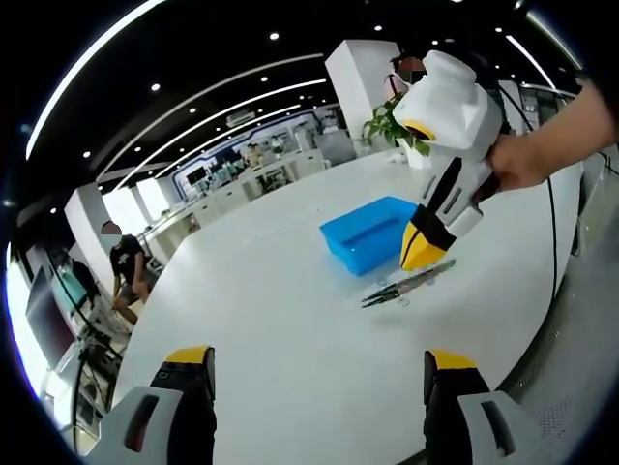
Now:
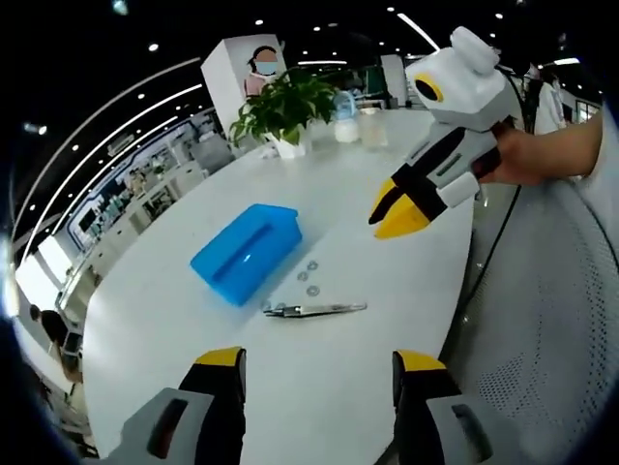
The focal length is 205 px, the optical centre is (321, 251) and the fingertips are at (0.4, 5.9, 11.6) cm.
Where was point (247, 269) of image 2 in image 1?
[371, 248]
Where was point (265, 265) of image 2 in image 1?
[388, 249]
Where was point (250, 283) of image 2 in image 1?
[373, 259]
